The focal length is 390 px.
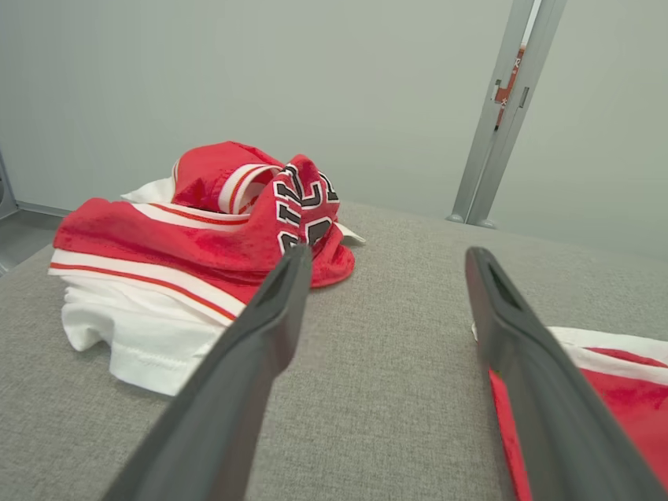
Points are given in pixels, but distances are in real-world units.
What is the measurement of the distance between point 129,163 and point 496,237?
738mm

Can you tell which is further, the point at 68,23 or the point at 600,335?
the point at 68,23

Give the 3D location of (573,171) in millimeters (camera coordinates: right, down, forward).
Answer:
(446, -148, 666)

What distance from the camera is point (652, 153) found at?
0.622 metres

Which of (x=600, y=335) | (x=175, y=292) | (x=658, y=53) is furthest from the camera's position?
(x=658, y=53)

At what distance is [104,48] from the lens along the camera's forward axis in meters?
0.707

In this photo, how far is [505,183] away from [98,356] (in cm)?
68.4

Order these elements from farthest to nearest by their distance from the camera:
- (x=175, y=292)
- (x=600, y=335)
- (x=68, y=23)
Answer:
(x=68, y=23), (x=600, y=335), (x=175, y=292)

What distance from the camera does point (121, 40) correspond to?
0.695 metres

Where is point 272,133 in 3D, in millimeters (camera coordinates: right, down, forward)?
(-115, -223, 734)

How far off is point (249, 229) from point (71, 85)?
736 millimetres

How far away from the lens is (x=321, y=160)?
744mm

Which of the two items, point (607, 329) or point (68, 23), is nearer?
point (607, 329)

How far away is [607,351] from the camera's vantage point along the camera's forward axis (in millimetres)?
262

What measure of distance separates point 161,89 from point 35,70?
252 millimetres

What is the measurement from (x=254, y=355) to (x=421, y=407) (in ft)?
0.595

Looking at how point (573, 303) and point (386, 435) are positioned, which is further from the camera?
point (573, 303)

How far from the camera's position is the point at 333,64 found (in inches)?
25.70

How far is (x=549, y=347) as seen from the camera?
0.230 ft

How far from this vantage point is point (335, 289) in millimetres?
308

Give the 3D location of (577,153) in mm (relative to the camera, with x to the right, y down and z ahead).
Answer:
(444, -177, 650)

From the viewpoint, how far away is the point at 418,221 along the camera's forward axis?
1.434 ft

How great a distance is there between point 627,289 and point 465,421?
10.52 inches
